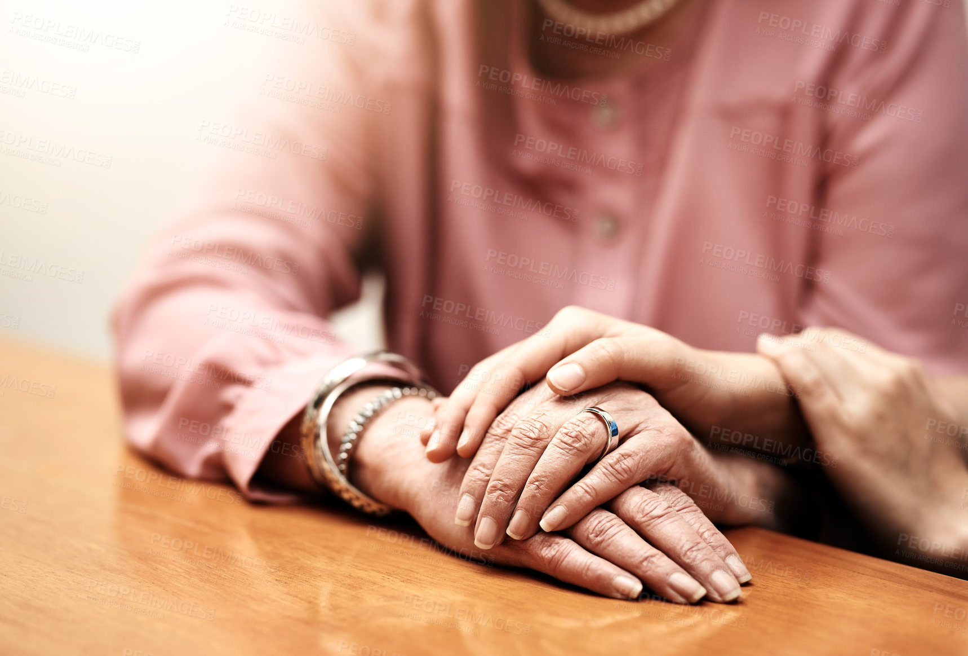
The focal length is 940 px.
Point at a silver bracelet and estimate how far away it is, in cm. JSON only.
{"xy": [322, 417], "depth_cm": 40.1}
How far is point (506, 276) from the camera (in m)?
0.543
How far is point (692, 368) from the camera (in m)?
0.382
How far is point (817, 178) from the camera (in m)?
0.493
